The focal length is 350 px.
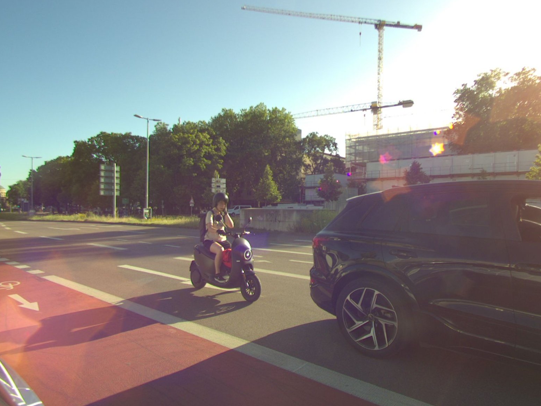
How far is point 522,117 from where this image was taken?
167 ft

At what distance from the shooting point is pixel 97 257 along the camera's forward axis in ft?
34.2

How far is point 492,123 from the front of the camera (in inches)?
1983

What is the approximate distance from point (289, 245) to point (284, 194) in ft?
221

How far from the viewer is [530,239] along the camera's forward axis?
2560 millimetres

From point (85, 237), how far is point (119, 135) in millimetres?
65244

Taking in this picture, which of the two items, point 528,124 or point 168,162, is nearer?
point 528,124

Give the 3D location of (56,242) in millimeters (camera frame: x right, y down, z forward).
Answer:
(-9128, 1642, 15284)

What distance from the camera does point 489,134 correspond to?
52.2 m

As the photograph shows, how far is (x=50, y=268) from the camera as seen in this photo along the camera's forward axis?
28.8ft

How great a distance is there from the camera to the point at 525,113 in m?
45.8

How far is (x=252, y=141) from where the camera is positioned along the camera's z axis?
80.0m

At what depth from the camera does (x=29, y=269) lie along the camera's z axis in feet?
28.4

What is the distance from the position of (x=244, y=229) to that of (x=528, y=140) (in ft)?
191

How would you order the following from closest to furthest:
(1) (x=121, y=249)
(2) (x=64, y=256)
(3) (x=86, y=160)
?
(2) (x=64, y=256) < (1) (x=121, y=249) < (3) (x=86, y=160)

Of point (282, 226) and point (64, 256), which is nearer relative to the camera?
point (64, 256)

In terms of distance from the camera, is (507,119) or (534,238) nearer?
(534,238)

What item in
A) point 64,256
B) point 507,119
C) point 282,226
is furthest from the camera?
point 507,119

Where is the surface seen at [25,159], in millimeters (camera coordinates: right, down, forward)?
(-34067, -5956, 49655)

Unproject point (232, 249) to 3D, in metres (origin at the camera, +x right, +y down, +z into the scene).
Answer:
(-0.64, 0.76, 5.89)

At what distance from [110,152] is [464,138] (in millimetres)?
69762

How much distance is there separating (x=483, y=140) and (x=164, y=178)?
51.1 metres

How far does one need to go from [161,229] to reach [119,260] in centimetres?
1301
